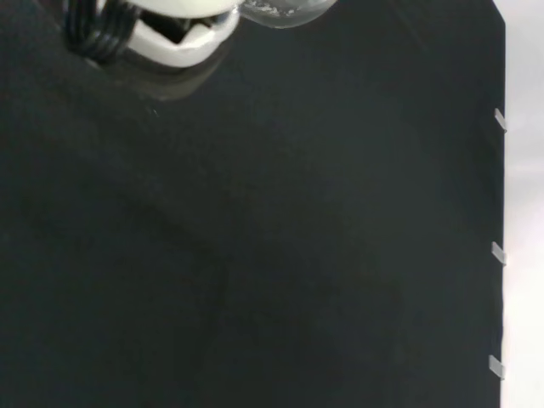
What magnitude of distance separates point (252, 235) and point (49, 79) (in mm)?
181

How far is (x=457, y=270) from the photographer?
0.662 metres

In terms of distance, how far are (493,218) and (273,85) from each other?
47.8 centimetres

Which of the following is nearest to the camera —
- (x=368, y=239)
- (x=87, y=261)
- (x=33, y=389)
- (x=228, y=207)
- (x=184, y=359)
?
(x=33, y=389)

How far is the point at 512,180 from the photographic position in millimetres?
828

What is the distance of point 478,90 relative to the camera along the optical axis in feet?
2.728

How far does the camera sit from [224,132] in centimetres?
40.6

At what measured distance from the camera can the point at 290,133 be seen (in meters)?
0.465

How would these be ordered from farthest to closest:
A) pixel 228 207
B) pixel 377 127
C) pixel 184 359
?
pixel 377 127
pixel 228 207
pixel 184 359

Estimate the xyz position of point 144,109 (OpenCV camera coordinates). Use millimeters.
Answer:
(-88, -65, 354)

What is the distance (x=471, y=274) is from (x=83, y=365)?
540 mm

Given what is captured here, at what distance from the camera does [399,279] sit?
557 mm

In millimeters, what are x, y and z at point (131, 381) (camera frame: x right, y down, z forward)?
(-85, 105, 311)

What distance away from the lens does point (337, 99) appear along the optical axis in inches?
20.95

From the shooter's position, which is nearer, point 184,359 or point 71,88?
point 71,88

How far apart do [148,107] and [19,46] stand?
0.086 m

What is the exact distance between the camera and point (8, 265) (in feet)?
0.896

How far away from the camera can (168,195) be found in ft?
1.166

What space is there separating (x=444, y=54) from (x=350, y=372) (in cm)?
50.2

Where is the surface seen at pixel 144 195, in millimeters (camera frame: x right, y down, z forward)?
(-85, -6, 342)

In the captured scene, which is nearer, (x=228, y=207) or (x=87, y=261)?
(x=87, y=261)

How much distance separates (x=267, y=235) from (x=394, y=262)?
0.638 ft

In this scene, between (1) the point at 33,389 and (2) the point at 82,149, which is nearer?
(1) the point at 33,389
